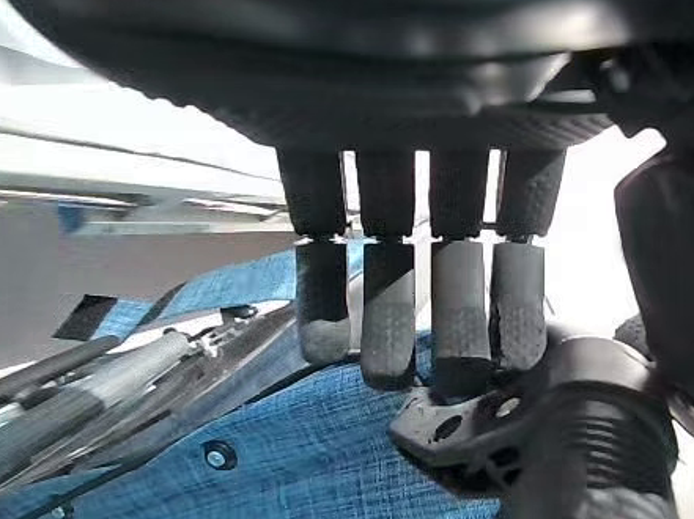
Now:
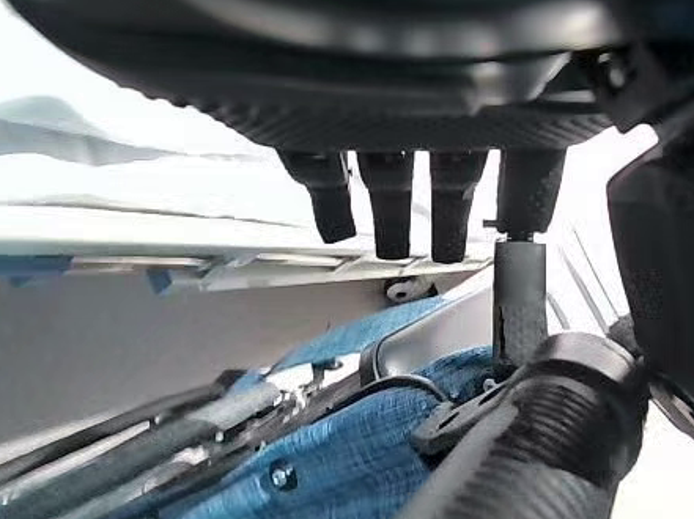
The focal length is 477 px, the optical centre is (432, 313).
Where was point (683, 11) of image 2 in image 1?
on the gripper
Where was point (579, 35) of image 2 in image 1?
on the gripper
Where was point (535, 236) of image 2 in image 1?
moved
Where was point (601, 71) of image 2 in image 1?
on the gripper
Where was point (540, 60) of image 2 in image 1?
on the gripper
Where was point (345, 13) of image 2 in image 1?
on the gripper
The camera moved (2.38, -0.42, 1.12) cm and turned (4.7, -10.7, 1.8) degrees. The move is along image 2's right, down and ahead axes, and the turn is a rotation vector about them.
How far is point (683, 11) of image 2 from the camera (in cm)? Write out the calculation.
Match in image 1: it moves with the camera, so can't triangulate
Depth by eye ≈ 4.9 cm
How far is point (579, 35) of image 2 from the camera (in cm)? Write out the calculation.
Match in image 1: it moves with the camera, so can't triangulate
Depth by eye ≈ 5.3 cm
